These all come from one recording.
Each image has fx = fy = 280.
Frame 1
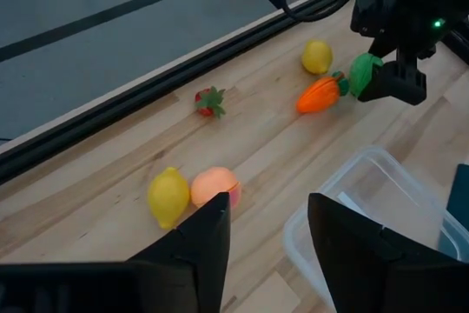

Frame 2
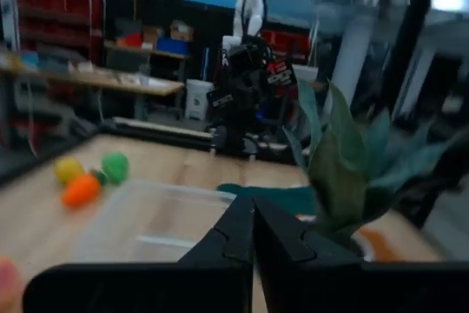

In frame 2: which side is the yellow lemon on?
Left
